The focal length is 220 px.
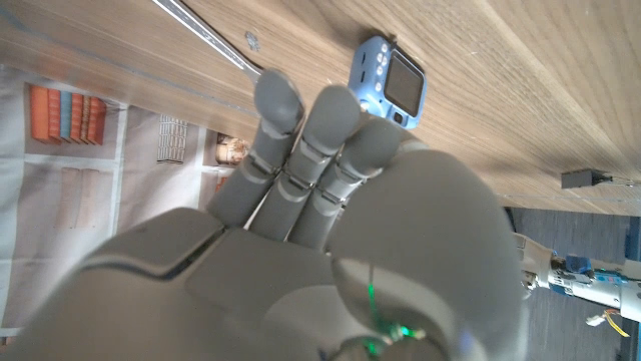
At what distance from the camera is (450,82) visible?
0.22 metres

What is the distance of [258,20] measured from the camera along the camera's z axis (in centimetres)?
19.7

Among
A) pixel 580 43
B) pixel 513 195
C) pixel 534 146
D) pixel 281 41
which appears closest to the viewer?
pixel 580 43

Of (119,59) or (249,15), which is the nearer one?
(249,15)

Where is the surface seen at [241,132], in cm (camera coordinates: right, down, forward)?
(-21.6, -13.4, 58.1)

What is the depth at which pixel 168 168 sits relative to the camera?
59.4cm

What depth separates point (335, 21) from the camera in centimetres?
18.1

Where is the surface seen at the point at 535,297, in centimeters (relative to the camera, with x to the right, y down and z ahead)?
(144.5, 68.9, 152.4)

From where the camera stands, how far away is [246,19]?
0.652ft

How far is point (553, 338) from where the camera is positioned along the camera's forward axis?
4.699 feet

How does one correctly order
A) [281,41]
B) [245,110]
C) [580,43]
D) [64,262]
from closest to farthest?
[580,43]
[281,41]
[245,110]
[64,262]

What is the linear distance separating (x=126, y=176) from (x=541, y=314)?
2303 millimetres

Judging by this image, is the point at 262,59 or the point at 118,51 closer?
the point at 262,59

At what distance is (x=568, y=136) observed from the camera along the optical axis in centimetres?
27.6

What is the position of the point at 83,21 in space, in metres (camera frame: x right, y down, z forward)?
(-0.274, -0.175, 0.253)

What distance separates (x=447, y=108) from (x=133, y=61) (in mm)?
437

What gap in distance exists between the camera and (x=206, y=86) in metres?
0.35

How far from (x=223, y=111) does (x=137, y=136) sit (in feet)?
0.96

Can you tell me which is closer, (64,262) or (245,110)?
(245,110)

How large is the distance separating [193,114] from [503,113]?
1.908 feet

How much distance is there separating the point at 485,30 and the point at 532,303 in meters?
2.06

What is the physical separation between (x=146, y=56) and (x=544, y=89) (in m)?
0.46

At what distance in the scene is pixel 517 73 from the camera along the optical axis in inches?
7.68
